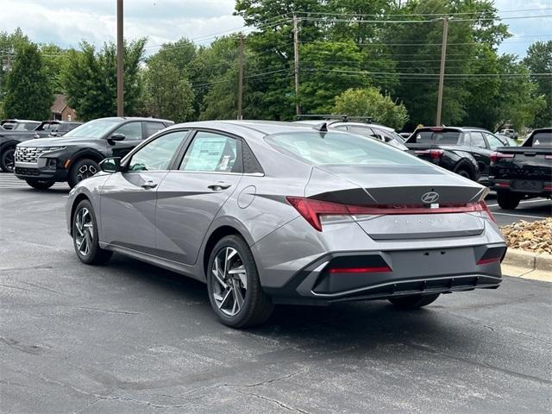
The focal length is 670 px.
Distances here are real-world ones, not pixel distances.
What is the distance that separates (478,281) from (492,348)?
1.62ft

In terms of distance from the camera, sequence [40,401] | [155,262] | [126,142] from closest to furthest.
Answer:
[40,401]
[155,262]
[126,142]

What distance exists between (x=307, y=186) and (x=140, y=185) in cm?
222

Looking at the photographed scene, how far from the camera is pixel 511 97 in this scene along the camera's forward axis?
76375 mm

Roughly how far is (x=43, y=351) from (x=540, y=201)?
14595 millimetres

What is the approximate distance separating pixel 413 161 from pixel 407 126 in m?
65.1

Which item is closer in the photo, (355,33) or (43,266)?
(43,266)

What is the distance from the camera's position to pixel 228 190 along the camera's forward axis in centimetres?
519

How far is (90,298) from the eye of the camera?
230 inches

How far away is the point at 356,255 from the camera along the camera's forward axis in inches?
170

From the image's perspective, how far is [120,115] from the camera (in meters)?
24.8

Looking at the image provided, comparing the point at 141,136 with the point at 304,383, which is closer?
the point at 304,383

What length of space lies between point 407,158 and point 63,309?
121 inches

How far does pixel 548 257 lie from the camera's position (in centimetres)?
773

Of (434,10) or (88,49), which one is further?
(434,10)

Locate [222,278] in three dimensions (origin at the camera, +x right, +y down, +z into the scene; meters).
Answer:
(-0.41, 0.55, 5.17)

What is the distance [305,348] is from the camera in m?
4.67

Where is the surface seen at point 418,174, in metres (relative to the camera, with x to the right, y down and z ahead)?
(1.04, -0.24, 4.90)

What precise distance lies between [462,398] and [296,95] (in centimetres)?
5557

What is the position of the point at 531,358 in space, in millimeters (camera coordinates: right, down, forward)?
(1772, 1049, 4660)

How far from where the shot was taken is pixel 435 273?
4.59 m

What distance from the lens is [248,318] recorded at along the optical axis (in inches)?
192

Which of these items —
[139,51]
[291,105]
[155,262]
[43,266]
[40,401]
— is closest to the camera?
[40,401]
